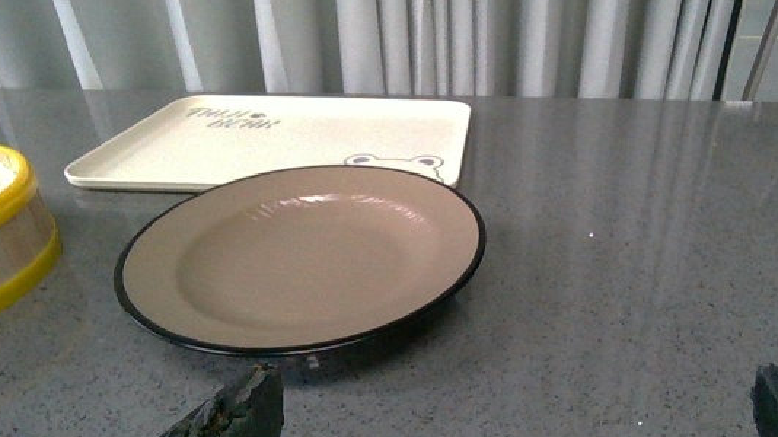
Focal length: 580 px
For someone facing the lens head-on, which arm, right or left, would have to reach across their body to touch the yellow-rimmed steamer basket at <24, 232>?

Left

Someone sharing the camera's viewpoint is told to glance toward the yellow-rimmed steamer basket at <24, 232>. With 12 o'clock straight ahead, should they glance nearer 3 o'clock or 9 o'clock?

9 o'clock

